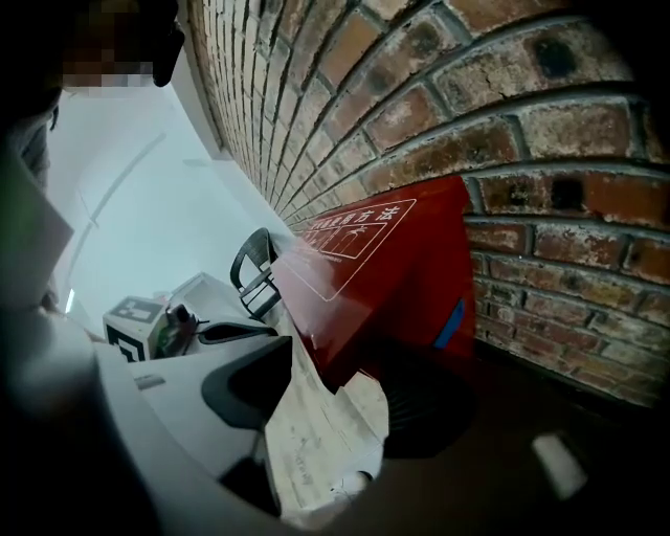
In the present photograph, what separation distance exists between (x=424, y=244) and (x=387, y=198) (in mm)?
79

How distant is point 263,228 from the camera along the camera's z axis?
119.0cm

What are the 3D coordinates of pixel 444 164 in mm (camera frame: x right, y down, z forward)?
(127, -117, 149)

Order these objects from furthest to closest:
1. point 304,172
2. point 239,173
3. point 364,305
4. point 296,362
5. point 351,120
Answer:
point 239,173 > point 296,362 > point 304,172 > point 351,120 > point 364,305

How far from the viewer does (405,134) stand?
156 mm

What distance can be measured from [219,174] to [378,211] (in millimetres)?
1567

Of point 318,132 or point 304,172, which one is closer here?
point 318,132

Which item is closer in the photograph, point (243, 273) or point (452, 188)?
point (452, 188)

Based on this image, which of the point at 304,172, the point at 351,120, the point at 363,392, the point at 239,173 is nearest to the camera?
the point at 351,120

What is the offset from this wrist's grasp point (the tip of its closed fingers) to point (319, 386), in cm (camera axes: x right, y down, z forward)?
(-7.4, 51.1, 50.2)

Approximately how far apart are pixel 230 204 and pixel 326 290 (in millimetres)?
1492

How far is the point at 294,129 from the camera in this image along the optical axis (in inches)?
11.56

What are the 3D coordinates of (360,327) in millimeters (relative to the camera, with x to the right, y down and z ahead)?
(13, 37, 86)

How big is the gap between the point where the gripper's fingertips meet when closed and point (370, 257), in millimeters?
66

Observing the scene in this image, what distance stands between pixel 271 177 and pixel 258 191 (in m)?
0.67

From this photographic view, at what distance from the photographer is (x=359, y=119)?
7.15 inches

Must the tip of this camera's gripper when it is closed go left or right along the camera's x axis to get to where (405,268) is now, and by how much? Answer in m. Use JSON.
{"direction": "right", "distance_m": 0.053}

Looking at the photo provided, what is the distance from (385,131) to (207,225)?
1.56 meters

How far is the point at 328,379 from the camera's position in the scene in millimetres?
77

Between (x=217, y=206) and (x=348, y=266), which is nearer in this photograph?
(x=348, y=266)

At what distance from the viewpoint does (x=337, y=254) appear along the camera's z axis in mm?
139

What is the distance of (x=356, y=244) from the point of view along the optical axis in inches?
5.27

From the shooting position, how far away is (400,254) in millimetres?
105

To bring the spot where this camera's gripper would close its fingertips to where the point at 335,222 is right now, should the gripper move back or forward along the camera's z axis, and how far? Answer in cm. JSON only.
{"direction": "forward", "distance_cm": 9.9}

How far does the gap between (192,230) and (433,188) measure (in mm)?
1710

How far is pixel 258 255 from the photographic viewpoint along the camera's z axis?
128.5 cm

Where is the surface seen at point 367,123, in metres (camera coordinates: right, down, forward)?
(0.043, -0.198, 0.178)
